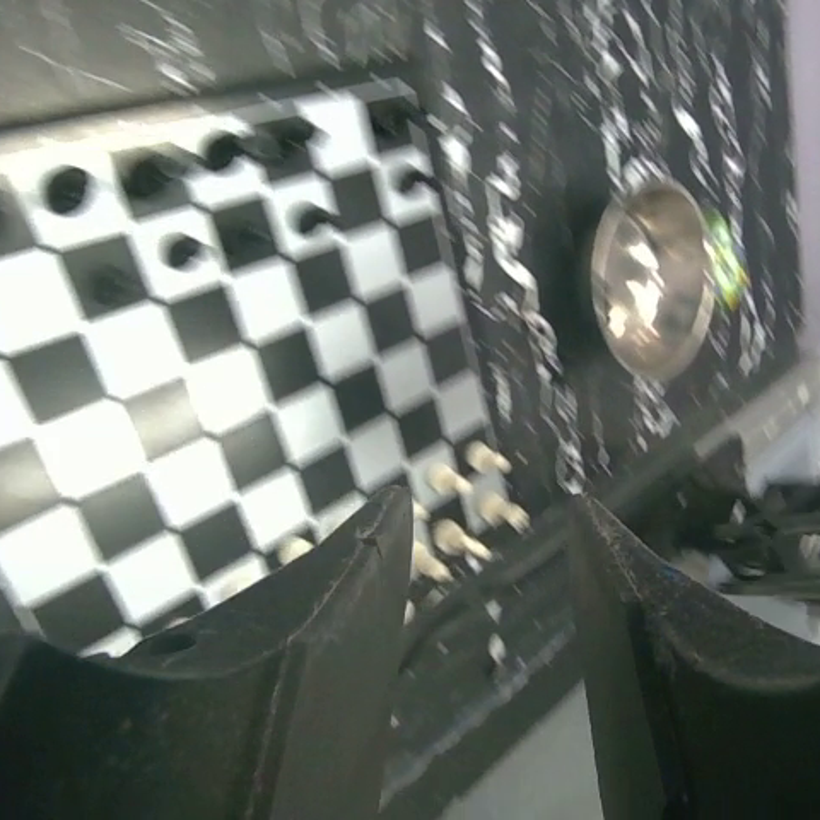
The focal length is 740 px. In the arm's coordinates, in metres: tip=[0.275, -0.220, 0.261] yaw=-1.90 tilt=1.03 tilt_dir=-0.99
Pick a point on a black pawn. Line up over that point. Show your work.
Black pawn: at (65, 188)
Spot straight below the gripper: (108, 405)
Offset right in the image ≈ -0.012 m
Offset up in the image ≈ 0.085 m
Image right, in the arm's axes = (cos(yaw), sin(yaw)) = (cos(-1.90), sin(-1.90)) = (-0.323, -0.946)
Image up, in the arm's axes = (-sin(yaw), cos(yaw)) = (0.946, -0.323)
Move = offset right × image right + offset up × image up = -0.012 × (-0.323, -0.946) + 0.085 × (0.946, -0.323) = (0.084, -0.016) m
New position = tip + move = (0.275, -0.220) + (0.084, -0.016) = (0.359, -0.236) m
Distance to move = √(0.084² + (-0.016)²) = 0.086 m
Lined up before the move (within 0.02 m)? 0.086 ≥ 0.02, so no
